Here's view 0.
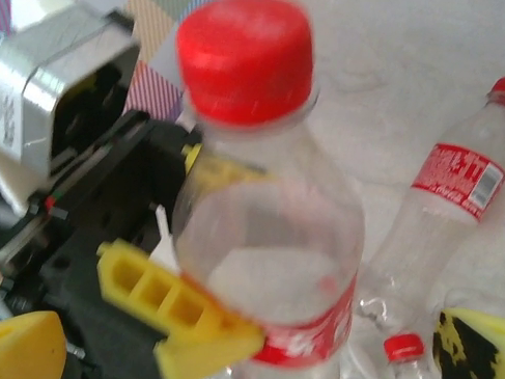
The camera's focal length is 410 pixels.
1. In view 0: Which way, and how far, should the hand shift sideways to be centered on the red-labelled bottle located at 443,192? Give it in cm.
15.9 centimeters right
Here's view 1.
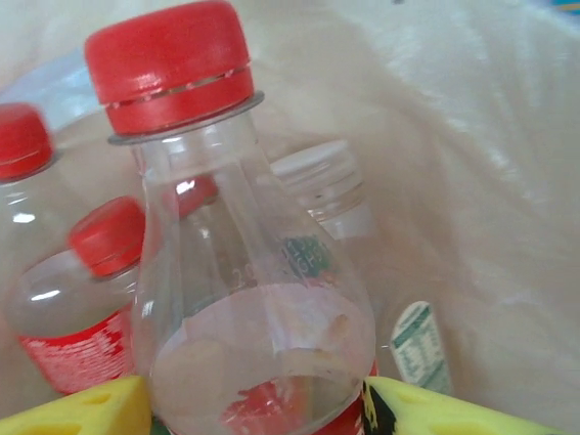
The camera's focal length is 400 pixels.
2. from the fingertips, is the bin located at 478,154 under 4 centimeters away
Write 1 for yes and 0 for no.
0
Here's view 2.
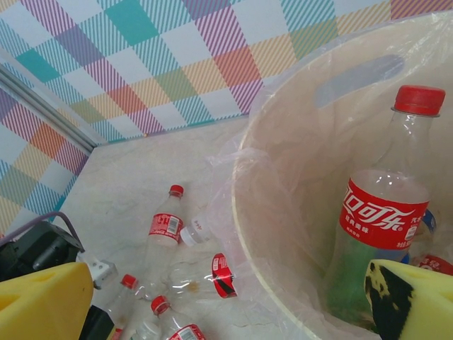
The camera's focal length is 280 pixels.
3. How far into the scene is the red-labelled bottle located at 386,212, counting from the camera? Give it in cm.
22.2 centimeters
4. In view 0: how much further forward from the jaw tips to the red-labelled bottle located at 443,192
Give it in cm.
21.8 centimeters
